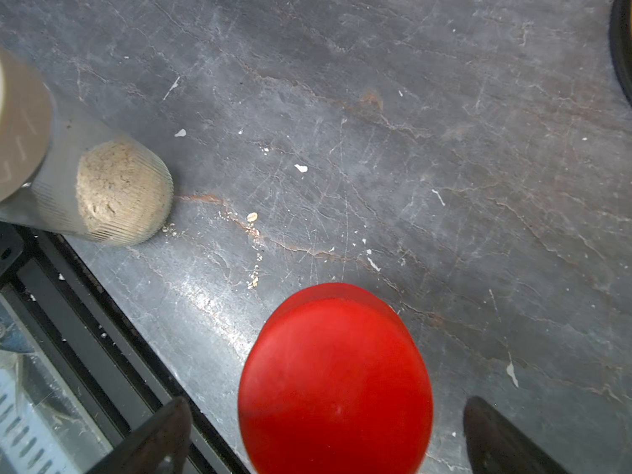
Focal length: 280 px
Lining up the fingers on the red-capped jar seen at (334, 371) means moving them 0.001 m to the right and 0.021 m up.
